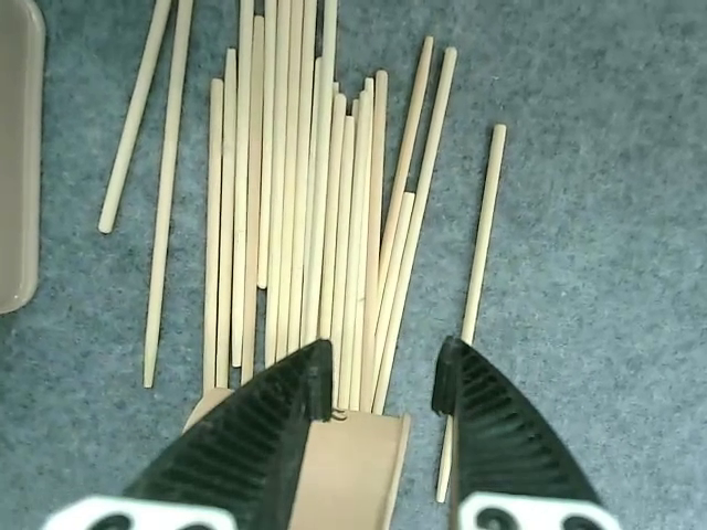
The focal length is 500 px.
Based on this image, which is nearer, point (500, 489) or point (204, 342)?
point (500, 489)

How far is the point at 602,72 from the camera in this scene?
23.9 centimetres

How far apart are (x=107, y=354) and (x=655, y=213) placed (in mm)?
279

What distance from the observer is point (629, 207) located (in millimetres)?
248

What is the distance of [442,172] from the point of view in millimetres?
241

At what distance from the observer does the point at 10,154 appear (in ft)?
0.701

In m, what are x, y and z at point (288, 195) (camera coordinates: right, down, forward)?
(-0.036, -0.033, 0.234)

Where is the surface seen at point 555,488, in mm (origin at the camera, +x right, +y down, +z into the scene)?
(31, 36, 81)

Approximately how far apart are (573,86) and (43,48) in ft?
0.803

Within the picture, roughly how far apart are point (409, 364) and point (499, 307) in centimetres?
5.4

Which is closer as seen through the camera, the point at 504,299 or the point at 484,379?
the point at 484,379

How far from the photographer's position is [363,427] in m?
0.200

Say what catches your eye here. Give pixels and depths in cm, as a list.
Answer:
- slim wooden chopsticks [298,200]: 23.4 cm

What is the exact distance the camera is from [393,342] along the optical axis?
24.9 cm

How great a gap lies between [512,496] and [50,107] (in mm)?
251

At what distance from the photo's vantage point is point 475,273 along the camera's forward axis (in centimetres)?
24.4

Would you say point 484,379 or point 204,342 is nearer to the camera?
point 484,379

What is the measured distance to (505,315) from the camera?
0.252 meters
